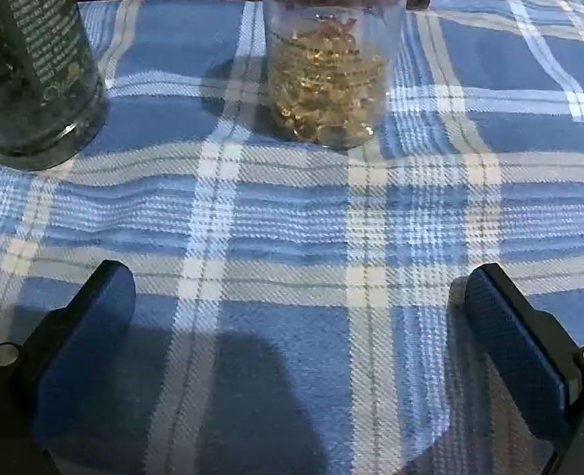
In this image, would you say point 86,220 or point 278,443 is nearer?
point 278,443

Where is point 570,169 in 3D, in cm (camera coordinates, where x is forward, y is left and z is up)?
(12.7, -10.1, 2.0)

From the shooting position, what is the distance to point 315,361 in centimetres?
10.6

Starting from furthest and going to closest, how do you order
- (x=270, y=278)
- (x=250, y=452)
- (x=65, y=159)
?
1. (x=65, y=159)
2. (x=270, y=278)
3. (x=250, y=452)

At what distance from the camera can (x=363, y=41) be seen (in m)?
0.109

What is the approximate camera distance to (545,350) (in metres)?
0.072

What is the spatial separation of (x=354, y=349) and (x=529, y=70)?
15.4 centimetres

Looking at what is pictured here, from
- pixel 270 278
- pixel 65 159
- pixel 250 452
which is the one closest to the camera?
pixel 250 452

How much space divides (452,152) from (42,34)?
14.1 centimetres

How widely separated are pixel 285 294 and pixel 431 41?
138 millimetres

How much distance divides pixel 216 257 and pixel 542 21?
22.4 centimetres

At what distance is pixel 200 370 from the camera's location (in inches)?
4.13

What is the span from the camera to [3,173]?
133mm

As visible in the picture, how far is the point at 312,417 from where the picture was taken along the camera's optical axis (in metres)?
0.098

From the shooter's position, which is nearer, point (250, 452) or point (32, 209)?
point (250, 452)

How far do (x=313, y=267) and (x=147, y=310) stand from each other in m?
0.049

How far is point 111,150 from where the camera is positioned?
14.2 centimetres

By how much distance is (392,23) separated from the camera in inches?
4.30

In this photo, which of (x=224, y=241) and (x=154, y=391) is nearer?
(x=154, y=391)

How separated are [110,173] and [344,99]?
84mm

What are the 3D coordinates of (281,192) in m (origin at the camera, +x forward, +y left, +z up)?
(0.130, 0.003, 0.014)

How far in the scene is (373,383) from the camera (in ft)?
0.336

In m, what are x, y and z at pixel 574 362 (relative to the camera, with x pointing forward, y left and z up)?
(0.067, -0.055, -0.028)
